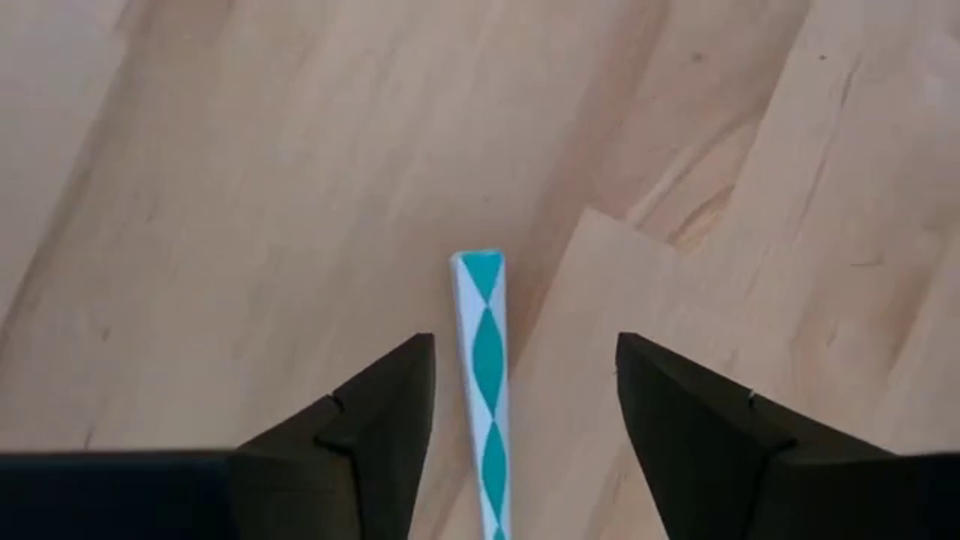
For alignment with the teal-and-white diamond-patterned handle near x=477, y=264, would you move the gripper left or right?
left

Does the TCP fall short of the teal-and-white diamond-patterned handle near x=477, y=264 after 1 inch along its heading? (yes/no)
yes

